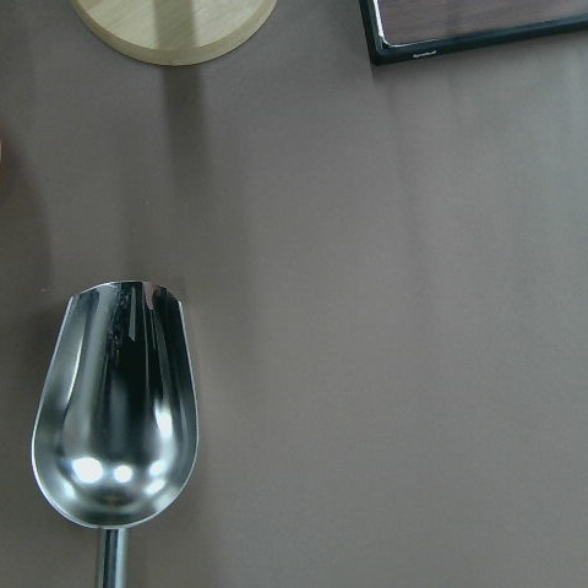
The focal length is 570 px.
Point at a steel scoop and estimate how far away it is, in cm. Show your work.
Position in the image: (113, 406)
Endpoints: (97, 528), (148, 283)
Span in pixels = sqrt((148 - 97)**2 + (528 - 283)**2) = 250 px
True span ~ 15.1 cm
Depth = focal length * true span / span in pixels = 570 * 15.1 / 250 = 34.4 cm
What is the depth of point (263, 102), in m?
0.39
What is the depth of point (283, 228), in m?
0.39
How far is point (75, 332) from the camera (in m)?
0.35
